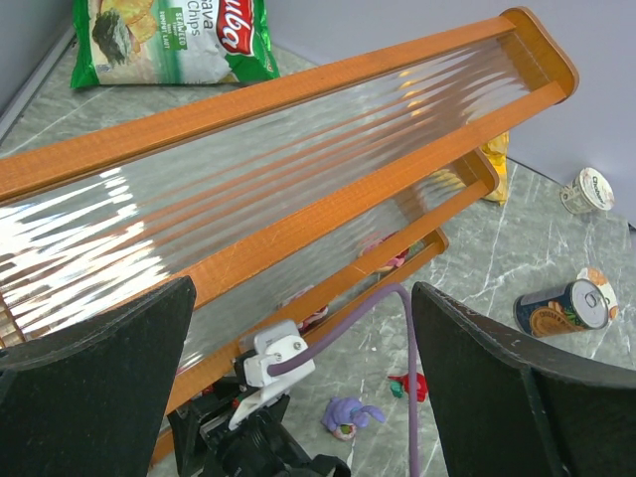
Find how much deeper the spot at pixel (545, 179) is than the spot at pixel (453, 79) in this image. 47.1 cm
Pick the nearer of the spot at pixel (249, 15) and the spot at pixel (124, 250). the spot at pixel (124, 250)
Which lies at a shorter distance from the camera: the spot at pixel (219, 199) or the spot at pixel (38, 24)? the spot at pixel (219, 199)
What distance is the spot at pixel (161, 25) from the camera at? 49.1 cm
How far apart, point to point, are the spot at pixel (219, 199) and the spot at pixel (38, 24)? 48.7 cm
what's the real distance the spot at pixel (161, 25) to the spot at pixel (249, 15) 11.8 cm
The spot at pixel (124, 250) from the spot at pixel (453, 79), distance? 29.8 cm
